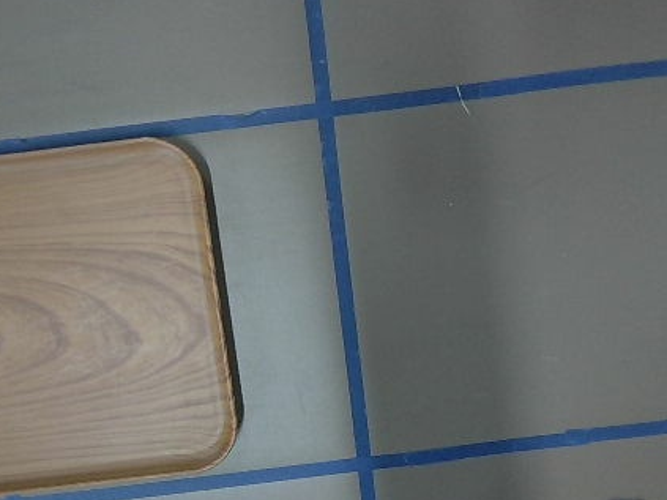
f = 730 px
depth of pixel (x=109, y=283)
47.3 cm
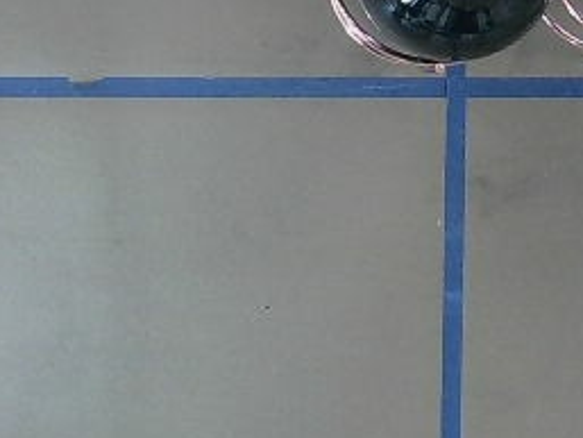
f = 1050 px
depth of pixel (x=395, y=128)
51.1 cm
